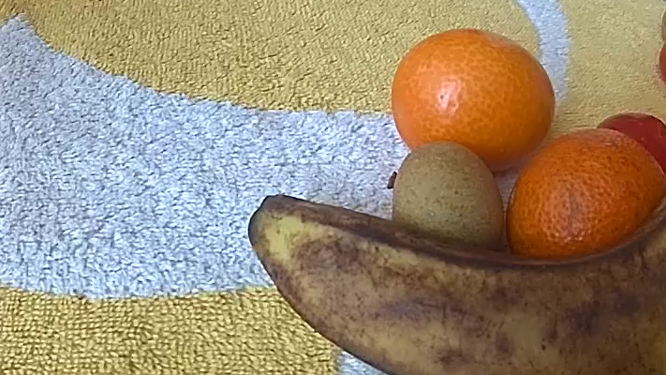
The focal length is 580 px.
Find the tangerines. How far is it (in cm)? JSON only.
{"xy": [586, 197], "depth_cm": 10.3}
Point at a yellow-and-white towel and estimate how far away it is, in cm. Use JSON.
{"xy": [123, 169], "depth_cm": 15.1}
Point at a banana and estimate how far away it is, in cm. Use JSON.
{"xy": [535, 309], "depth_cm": 9.0}
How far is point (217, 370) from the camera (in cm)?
11.9
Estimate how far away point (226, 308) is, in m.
0.127
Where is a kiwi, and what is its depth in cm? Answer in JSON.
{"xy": [448, 195], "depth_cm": 11.8}
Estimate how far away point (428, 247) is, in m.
0.103
